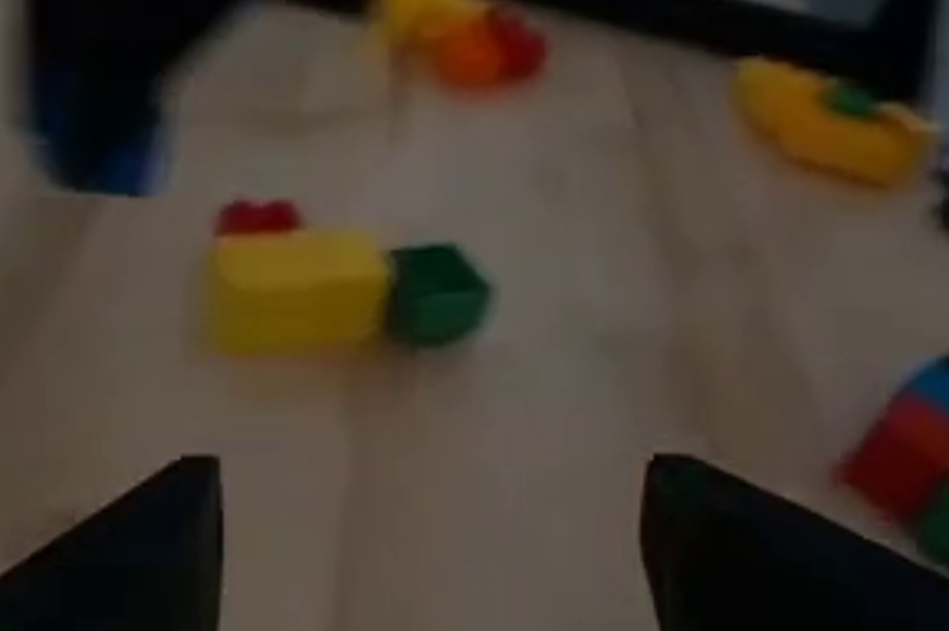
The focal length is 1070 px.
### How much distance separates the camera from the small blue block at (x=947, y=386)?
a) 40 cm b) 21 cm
a

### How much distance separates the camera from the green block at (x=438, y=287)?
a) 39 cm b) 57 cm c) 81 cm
a

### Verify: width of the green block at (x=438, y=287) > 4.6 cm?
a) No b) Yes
a

